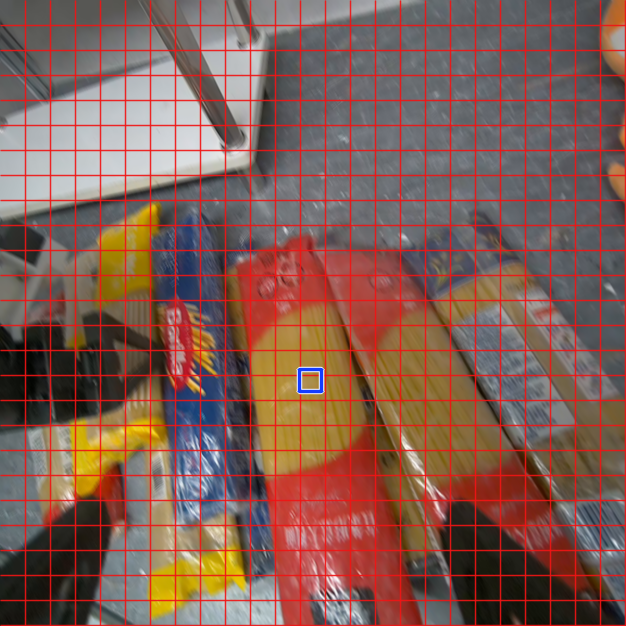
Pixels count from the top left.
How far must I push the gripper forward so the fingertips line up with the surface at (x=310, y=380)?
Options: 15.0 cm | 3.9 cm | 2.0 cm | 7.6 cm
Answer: 15.0 cm
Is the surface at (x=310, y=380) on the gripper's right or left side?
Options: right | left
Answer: right
